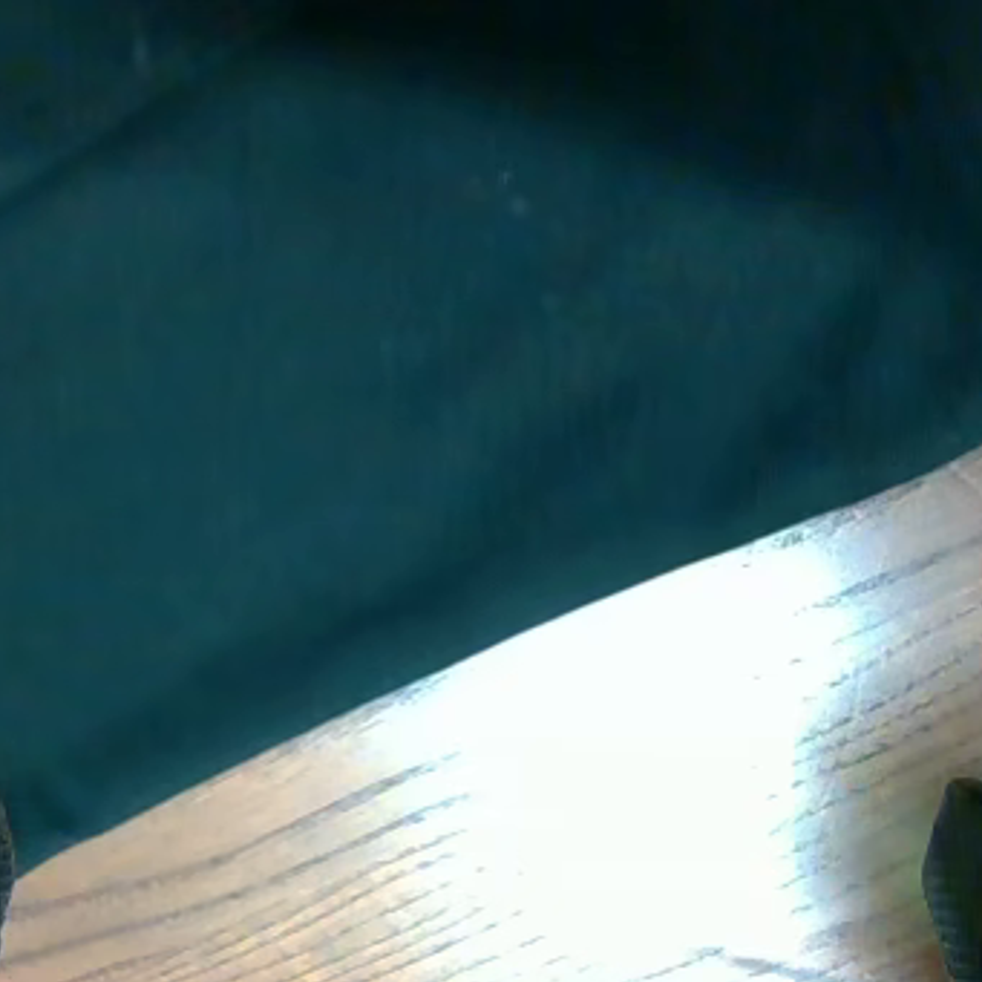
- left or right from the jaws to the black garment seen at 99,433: left
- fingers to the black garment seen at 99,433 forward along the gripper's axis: 12.2 cm
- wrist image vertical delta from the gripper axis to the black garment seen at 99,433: 0.2 cm up
